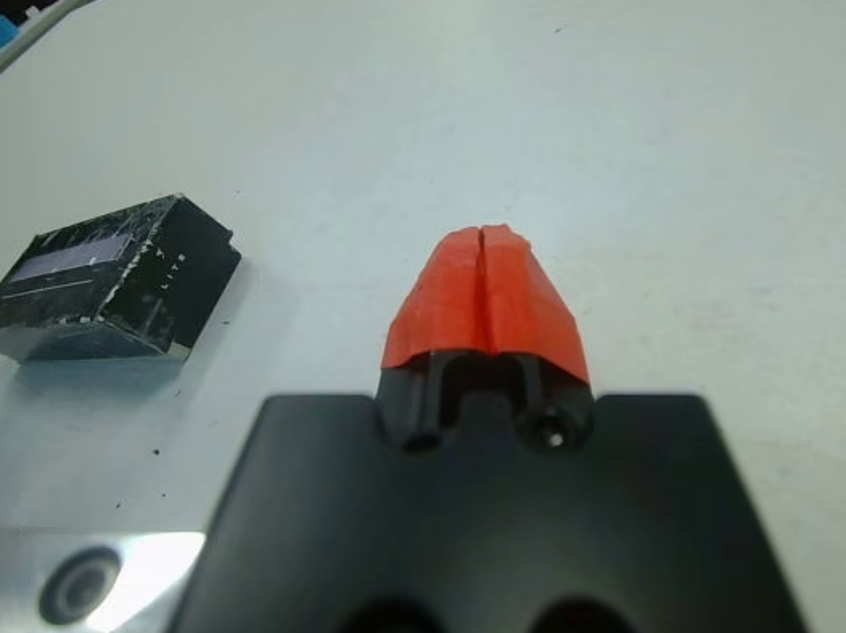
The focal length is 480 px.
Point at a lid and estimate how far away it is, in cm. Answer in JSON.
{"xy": [102, 275], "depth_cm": 16.6}
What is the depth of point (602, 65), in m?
0.20
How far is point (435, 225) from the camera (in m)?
0.17
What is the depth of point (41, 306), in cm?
17.5
